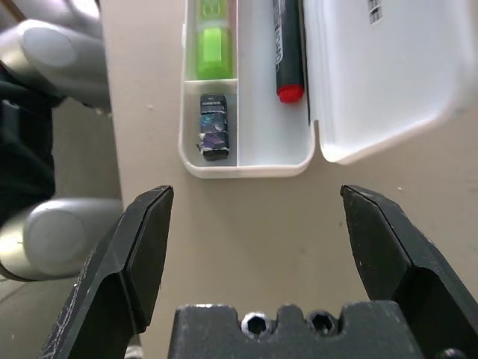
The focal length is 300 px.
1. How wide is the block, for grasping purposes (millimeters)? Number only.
18
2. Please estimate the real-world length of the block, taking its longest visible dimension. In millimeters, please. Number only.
44
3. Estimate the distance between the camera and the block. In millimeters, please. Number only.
191
